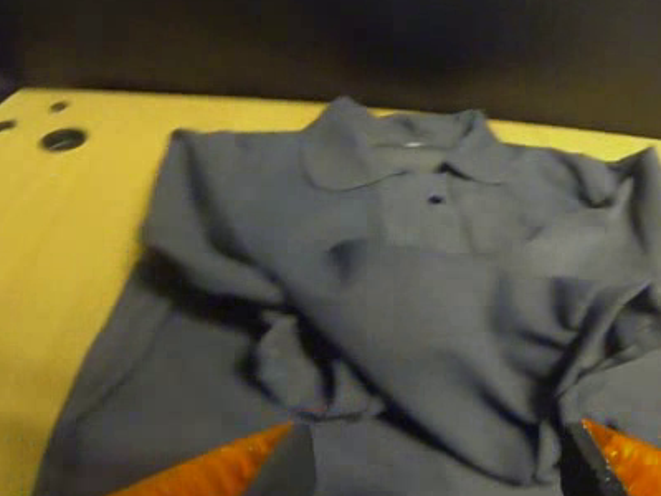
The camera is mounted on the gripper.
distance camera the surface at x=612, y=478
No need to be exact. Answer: 10 centimeters.
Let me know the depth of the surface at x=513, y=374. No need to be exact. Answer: 26 centimeters.
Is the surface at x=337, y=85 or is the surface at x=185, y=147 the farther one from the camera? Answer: The surface at x=337, y=85.
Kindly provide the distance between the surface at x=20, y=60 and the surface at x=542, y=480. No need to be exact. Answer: 71 centimeters.
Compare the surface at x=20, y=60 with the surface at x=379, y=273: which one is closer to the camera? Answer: The surface at x=379, y=273.
